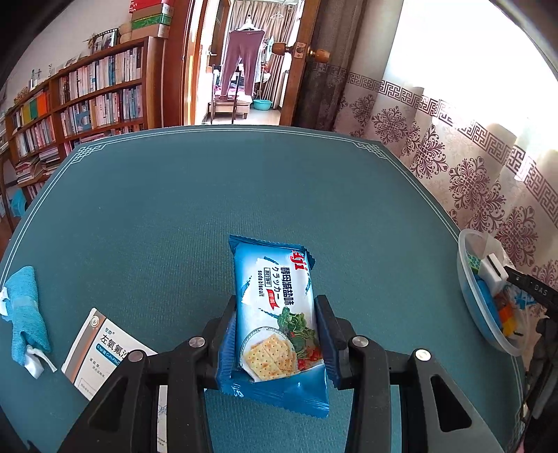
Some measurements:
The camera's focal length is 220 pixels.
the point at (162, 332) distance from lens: 0.131 m.
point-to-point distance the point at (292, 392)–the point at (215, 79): 3.137 m.
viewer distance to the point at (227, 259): 0.185 m.
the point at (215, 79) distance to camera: 2.099 m.
